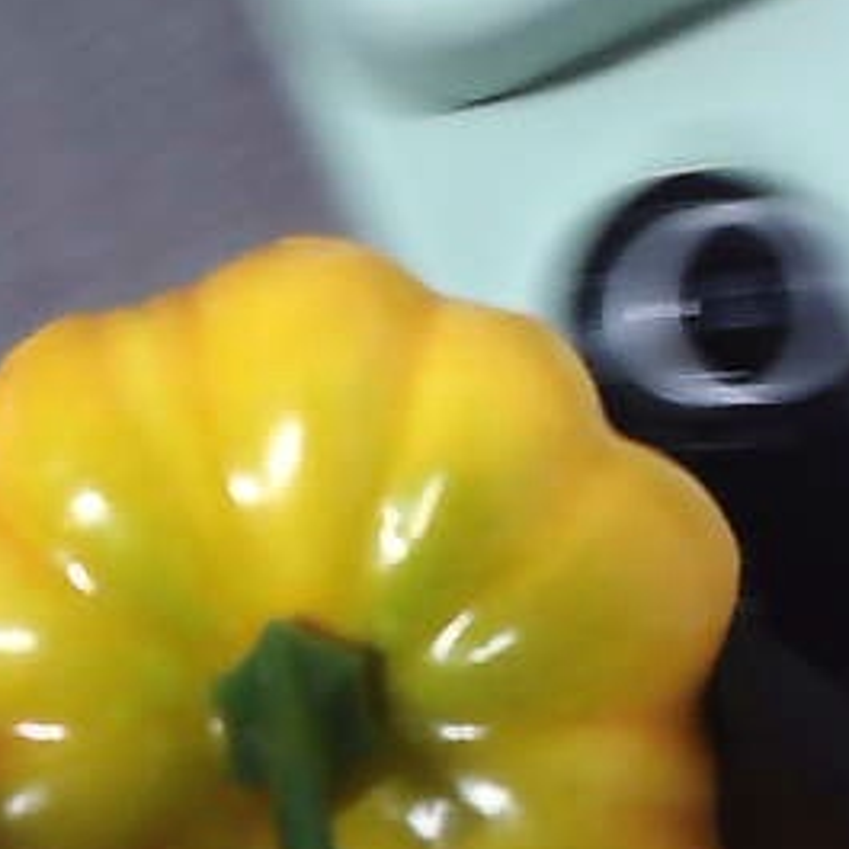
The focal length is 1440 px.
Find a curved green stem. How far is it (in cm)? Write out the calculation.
Position in the image: (302, 716)
Edges: (237, 773), (369, 752)
Span in the image = √((369 - 237)² + (773 - 752)²) = 134 px
Physical span ≈ 1.1 cm
Distance from the camera = focal length · physical span / span in the image = 1440 · 1.1 / 134 = 11.8 cm
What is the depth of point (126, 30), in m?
0.306
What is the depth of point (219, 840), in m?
0.115
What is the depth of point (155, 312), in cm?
13.0
